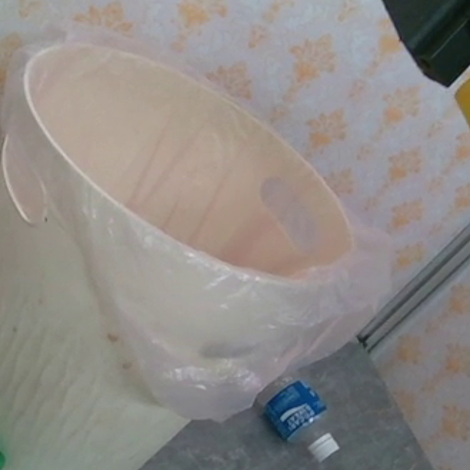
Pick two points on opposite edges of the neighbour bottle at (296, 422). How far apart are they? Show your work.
True span ≈ 6.2 cm
Endpoints: (280, 434), (323, 403)
Span in pixels = sqrt((323 - 280)^2 + (434 - 403)^2) = 53 px
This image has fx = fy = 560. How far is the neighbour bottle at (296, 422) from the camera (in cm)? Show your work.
Distance from the camera = focal length * true span / span in pixels = 560 * 6.2 / 53 = 65.5 cm
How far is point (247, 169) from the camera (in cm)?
51.9
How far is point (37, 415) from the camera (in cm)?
40.8
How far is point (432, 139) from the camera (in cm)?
71.3
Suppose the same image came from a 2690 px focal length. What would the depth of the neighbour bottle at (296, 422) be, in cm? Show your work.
Distance from the camera = focal length * true span / span in pixels = 2690 * 6.2 / 53 = 314.7 cm
